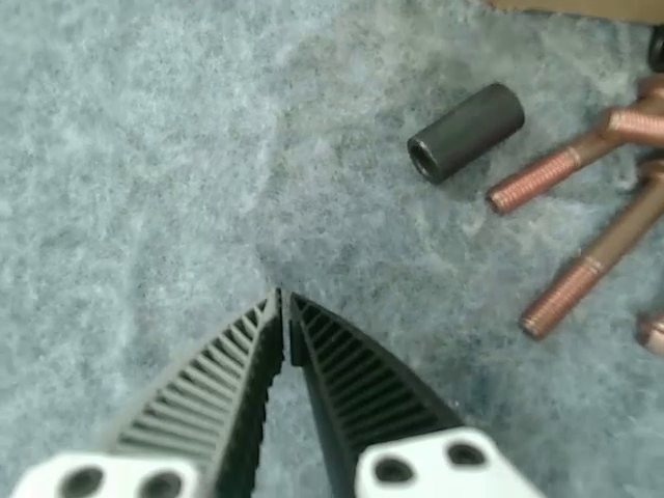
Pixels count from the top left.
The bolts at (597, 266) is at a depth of 142 millimeters.
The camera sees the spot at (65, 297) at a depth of 155 millimeters.
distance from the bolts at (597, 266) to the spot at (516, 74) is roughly 71 millimeters
